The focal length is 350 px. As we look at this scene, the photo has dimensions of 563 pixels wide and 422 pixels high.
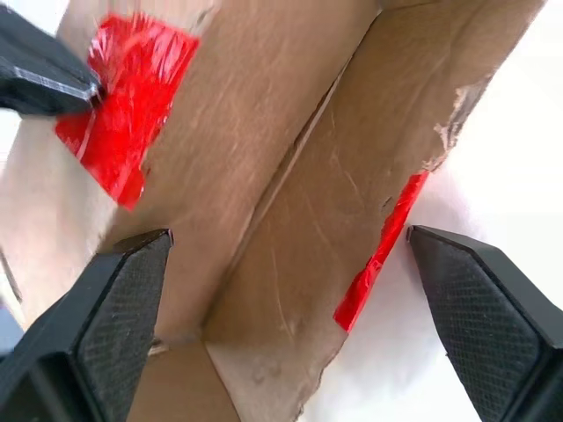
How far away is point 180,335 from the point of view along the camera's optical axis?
0.130 metres

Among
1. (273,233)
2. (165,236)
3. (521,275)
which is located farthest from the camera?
(273,233)

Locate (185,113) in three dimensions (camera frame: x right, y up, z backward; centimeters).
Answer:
(-2.1, 2.2, -7.9)

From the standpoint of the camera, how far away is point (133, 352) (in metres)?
0.073

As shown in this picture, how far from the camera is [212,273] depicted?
13.6cm

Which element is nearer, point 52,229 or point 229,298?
point 52,229

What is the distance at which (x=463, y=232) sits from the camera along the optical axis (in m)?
0.103

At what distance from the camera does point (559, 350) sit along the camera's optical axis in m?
0.053

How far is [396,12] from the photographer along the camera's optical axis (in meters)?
0.107

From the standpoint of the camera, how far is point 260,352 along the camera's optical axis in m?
0.126

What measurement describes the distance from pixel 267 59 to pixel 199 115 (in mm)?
24

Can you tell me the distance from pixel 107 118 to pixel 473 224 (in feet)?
0.344

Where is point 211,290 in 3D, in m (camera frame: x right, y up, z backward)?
(-0.026, -0.033, -0.141)

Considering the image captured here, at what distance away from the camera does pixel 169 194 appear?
9.0 cm

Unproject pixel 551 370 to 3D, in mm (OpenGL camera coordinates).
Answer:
(45, -26, -56)

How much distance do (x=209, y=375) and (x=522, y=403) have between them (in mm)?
107

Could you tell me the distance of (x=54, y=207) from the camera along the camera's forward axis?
9.9 centimetres

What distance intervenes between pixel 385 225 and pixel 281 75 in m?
0.051

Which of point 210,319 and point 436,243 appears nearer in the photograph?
point 436,243

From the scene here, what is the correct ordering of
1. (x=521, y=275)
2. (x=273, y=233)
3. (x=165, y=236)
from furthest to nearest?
(x=273, y=233) → (x=165, y=236) → (x=521, y=275)

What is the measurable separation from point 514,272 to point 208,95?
7.5 cm

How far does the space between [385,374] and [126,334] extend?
0.266 feet

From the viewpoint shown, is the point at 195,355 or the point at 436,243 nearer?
the point at 436,243
